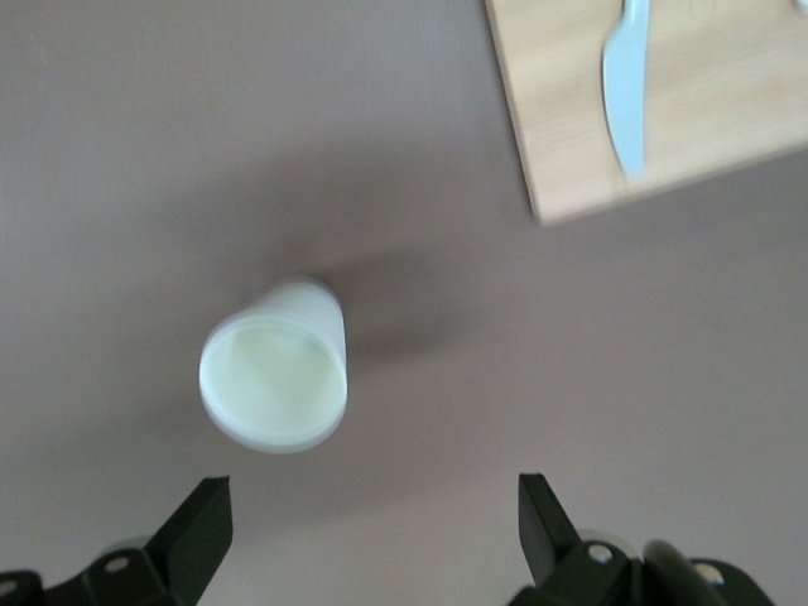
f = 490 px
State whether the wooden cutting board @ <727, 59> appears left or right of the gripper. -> right
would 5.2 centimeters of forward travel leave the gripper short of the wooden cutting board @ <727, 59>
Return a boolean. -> True
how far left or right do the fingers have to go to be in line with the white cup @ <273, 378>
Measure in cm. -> 7.1 to the left
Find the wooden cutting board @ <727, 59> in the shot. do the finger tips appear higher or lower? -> Lower
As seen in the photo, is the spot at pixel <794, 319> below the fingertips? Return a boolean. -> False
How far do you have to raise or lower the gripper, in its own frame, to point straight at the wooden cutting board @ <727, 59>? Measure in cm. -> 17.9 up
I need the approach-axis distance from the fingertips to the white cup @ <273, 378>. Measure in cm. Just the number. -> 14.0
